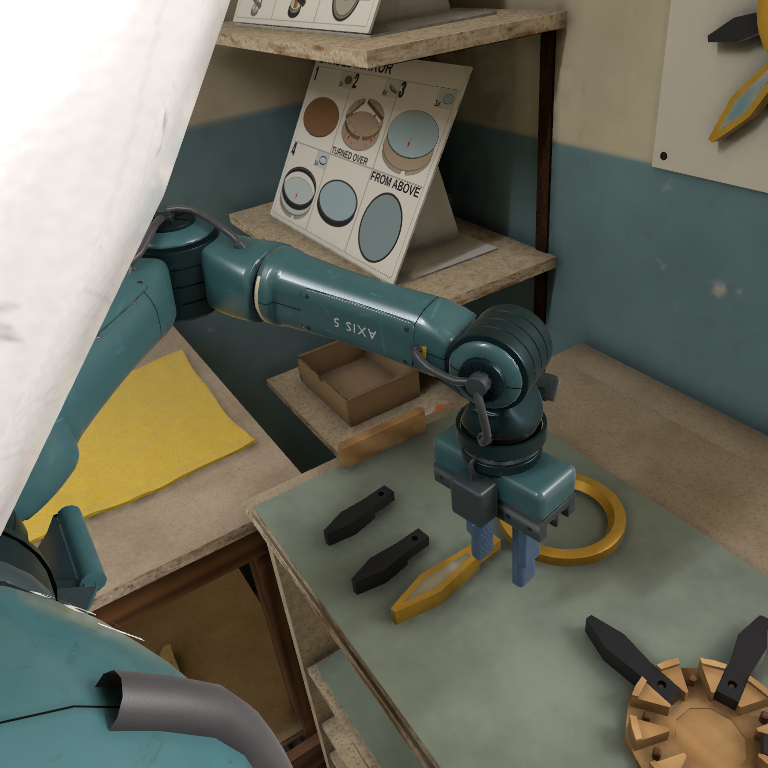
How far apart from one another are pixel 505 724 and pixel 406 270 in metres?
0.645

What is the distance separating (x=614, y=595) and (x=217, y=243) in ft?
1.553

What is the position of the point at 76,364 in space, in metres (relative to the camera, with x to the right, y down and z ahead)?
(-0.013, -0.001, 0.028)

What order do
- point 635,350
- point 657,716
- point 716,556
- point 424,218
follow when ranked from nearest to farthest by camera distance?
1. point 657,716
2. point 716,556
3. point 635,350
4. point 424,218

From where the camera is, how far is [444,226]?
108.3 centimetres

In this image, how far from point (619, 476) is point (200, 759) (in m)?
0.673

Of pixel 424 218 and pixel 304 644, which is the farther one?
pixel 424 218

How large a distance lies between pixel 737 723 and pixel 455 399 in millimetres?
910

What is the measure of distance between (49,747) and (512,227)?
3.309ft

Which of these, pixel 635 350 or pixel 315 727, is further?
pixel 315 727

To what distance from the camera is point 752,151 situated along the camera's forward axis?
704 mm

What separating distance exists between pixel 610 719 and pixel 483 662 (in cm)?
10.8

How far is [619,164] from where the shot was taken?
857 mm

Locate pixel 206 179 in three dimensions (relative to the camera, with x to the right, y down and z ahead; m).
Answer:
(-0.335, -0.386, 1.300)

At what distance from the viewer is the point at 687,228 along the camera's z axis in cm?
80.8

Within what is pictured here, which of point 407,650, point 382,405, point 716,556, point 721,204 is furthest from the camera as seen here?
point 382,405

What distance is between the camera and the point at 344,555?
0.707m

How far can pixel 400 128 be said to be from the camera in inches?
39.19

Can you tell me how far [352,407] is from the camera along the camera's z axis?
1.324m

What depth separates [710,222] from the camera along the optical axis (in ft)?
2.558

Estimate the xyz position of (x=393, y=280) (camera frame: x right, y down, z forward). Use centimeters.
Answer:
(1.3, -14.6, 97.2)

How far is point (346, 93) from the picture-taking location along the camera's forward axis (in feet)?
3.666

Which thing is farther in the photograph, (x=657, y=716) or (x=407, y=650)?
(x=407, y=650)
